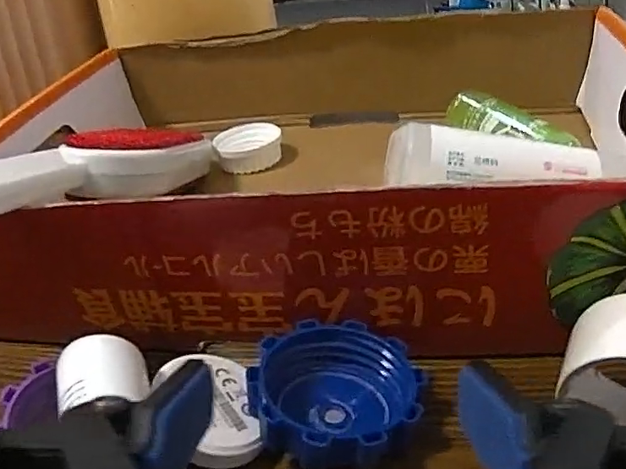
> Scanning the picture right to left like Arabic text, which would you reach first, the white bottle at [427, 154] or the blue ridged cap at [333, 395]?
the white bottle
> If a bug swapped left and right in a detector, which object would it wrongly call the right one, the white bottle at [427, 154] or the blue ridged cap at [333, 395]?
the blue ridged cap
